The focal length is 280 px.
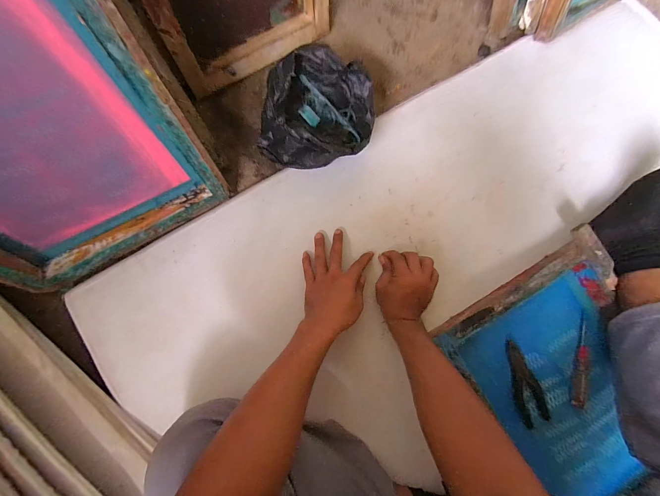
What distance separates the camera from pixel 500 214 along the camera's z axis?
0.560 m

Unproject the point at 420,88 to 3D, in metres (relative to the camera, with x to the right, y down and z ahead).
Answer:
(0.194, -0.341, 0.609)

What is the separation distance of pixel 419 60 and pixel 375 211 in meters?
0.364

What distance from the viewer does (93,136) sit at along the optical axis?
367mm

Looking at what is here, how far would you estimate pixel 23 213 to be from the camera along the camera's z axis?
0.392 m

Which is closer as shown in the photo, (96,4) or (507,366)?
(96,4)

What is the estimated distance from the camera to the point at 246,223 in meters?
0.512

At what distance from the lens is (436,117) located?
560 mm

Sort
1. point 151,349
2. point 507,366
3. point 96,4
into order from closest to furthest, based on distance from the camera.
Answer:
point 96,4 < point 151,349 < point 507,366

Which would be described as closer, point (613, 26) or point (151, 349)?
point (151, 349)

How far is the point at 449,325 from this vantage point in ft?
1.639

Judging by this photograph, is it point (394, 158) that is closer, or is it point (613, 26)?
point (394, 158)

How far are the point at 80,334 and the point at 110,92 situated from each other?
37.0 centimetres

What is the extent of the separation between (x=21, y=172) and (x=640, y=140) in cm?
110.5

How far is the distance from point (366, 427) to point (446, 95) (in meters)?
0.631

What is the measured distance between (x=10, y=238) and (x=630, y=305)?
0.988m

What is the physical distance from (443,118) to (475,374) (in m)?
0.478

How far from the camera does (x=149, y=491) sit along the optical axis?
1.074 ft

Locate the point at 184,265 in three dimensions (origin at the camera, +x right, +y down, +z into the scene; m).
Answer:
(-0.253, 0.030, 0.493)

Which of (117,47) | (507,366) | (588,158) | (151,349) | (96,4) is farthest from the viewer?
(588,158)

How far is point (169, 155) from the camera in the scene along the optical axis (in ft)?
1.426

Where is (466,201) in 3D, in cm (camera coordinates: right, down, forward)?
(26.7, -9.1, 56.0)

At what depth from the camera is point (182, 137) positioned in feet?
1.278
